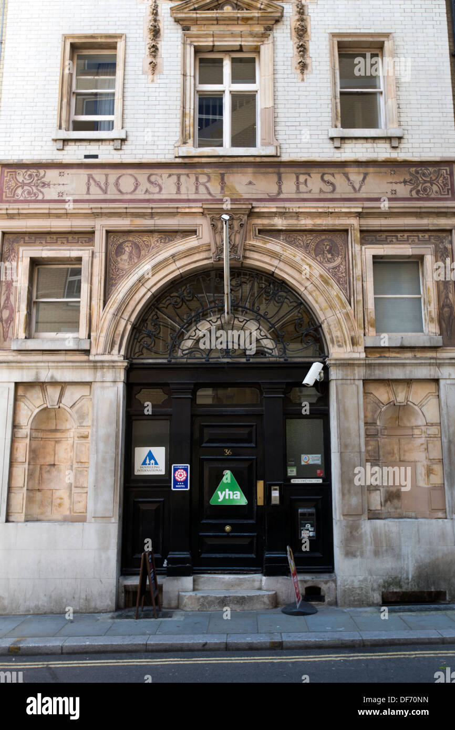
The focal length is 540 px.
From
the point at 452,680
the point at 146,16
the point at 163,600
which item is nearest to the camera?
the point at 452,680

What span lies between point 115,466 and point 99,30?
8.91 metres

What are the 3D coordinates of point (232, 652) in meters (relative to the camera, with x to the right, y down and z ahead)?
(0.07, 4.08, 7.65)

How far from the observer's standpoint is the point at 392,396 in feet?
33.2

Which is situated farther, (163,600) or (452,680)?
(163,600)

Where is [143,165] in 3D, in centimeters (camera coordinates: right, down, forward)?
(-167, -394, 1064)

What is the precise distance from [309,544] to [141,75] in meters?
9.88

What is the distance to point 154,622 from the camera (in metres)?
8.70

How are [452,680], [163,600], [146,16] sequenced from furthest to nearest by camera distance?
[146,16] > [163,600] > [452,680]

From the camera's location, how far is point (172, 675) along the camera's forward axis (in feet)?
22.4

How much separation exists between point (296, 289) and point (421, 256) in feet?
8.42

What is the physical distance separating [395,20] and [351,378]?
760 cm

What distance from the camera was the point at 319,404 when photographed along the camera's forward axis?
1041 centimetres

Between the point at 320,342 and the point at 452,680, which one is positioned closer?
the point at 452,680

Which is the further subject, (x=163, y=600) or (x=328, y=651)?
(x=163, y=600)

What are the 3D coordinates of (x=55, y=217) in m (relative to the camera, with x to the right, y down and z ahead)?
(-3.37, -2.90, 10.53)

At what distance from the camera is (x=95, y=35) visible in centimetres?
1114

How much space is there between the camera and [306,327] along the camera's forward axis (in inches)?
418

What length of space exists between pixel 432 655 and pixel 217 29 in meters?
11.9

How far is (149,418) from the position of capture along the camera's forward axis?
34.0ft

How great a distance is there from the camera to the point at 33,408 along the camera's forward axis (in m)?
10.1

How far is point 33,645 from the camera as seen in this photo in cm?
778

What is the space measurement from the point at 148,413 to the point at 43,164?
535 centimetres
